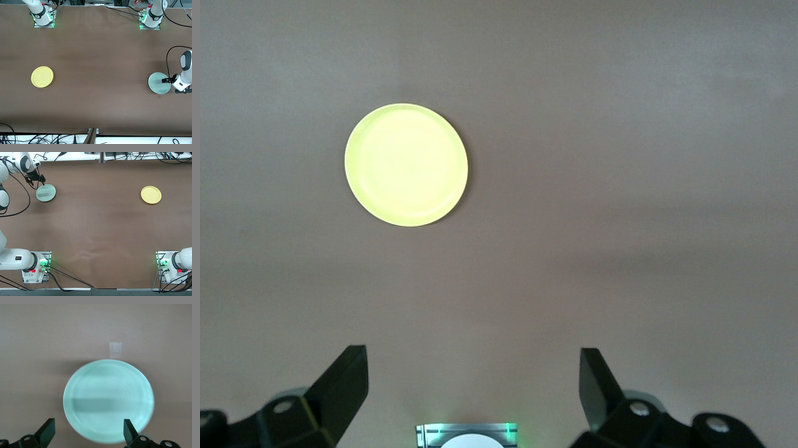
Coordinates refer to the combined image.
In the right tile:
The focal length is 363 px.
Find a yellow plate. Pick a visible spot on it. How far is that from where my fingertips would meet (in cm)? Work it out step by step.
Where the fingertips would meet: pixel (477, 357), depth ≈ 16.4 cm
Yellow plate: pixel (406, 164), depth ≈ 55.8 cm
Forward = object depth - fingertip depth = 55.8 - 16.4 = 39.4 cm
Right of the fingertips ≈ -13.5 cm
Down from the fingertips ≈ -15.5 cm
Total distance = √(forward² + right² + down²) = √(39.4² + (-13.5)² + (-15.5)²) = 44.4 cm
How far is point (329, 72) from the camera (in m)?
0.524
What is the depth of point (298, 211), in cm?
57.7
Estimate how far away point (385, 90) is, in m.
0.532
